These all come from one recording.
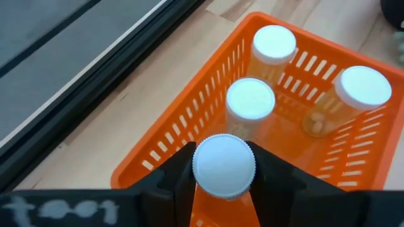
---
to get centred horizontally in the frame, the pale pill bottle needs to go left.
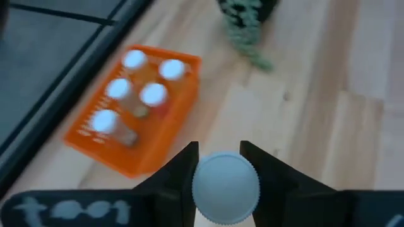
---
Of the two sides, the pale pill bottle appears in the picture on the left.
